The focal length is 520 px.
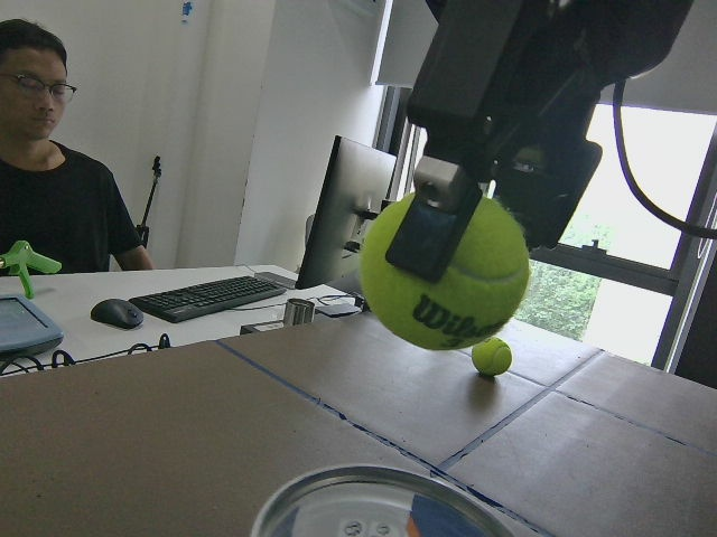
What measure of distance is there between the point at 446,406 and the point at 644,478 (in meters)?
0.26

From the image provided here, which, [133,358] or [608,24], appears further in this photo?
[133,358]

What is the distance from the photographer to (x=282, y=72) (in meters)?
2.43

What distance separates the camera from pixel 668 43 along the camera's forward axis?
26.4 cm

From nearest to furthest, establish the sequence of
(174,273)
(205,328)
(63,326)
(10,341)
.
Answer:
(10,341), (63,326), (205,328), (174,273)

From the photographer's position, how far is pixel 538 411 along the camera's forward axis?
2.565 feet

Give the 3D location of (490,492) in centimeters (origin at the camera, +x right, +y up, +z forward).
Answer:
(13.6, -23.1, 54.2)

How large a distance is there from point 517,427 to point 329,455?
293mm

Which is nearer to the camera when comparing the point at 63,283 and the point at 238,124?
the point at 63,283

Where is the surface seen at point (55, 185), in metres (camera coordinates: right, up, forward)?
(-0.801, 0.228, 1.372)

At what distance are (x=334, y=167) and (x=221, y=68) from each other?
1.74 m

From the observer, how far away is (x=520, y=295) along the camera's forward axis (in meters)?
0.29

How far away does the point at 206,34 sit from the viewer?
249.1 centimetres

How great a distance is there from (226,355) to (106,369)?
0.16 meters

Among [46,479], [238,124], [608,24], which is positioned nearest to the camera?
[608,24]

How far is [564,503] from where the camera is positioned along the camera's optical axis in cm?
54.8

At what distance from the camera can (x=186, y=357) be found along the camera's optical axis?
72.0 centimetres

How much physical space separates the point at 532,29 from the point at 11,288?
47.47 inches

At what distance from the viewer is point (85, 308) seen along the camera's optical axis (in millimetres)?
1093

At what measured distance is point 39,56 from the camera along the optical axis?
1.23 m

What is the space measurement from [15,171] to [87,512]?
1.20 m

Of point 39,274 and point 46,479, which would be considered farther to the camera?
point 39,274

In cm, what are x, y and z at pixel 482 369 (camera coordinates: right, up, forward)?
(20.6, -16.4, 86.9)
